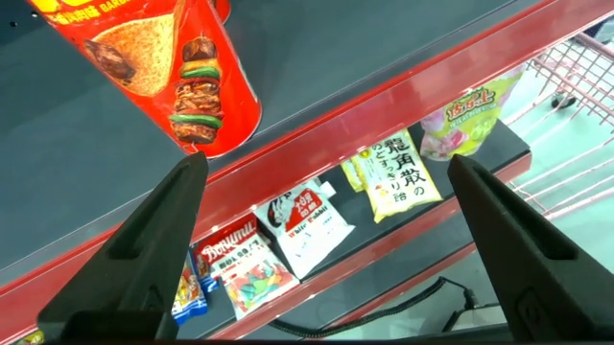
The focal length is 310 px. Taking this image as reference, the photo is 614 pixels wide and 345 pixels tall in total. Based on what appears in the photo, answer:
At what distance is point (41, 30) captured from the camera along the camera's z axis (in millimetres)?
354

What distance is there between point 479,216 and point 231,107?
13.7cm

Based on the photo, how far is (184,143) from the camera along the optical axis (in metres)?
0.196

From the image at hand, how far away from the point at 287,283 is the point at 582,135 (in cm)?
118.2

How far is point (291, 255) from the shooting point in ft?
1.859

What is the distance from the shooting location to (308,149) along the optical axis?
0.219 meters

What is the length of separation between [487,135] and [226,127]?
23.43 inches

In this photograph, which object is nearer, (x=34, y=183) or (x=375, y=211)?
(x=34, y=183)

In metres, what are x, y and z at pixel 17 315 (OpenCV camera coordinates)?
(-0.189, 0.091, 0.212)

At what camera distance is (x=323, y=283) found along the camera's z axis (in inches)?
22.50

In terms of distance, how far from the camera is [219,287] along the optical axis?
1.895 feet

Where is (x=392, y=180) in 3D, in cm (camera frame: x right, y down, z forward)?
(16.2, 0.5, 58.7)

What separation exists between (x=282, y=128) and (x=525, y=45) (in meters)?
0.189

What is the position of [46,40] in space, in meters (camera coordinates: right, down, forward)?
(-0.276, -0.147, 0.341)

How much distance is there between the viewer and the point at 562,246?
3.31 inches

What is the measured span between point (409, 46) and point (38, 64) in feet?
1.168

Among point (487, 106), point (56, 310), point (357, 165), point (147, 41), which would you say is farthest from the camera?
point (357, 165)

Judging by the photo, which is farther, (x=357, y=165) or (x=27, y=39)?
(x=357, y=165)

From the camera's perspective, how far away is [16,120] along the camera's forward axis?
0.284 meters

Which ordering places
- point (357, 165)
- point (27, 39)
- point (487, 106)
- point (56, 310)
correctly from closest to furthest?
point (56, 310), point (27, 39), point (487, 106), point (357, 165)

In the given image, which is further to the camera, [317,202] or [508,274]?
[317,202]

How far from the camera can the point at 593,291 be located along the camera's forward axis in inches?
2.79
